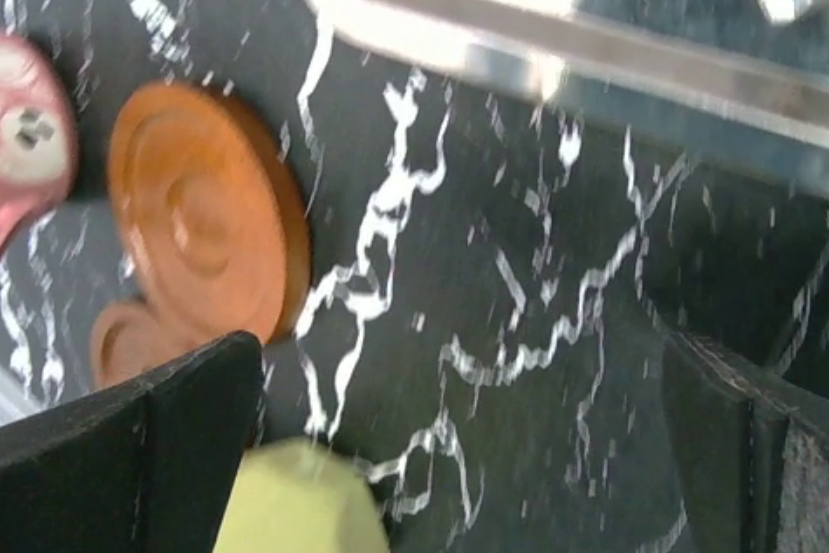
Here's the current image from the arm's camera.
If the brown round saucer at [206, 199] were picked up and set down at the pink-maroon cup at [4, 116], which way would it have moved across the image: left or right?
A: right B: left
Answer: B
Would the fingertips move past the brown round saucer at [206, 199] with the gripper advancing 0.05 m?
A: Yes B: No
Answer: B
Relative to the brown round saucer at [206, 199], is the pink-maroon cup at [4, 116] up or down in the image?
A: down B: up
Answer: B
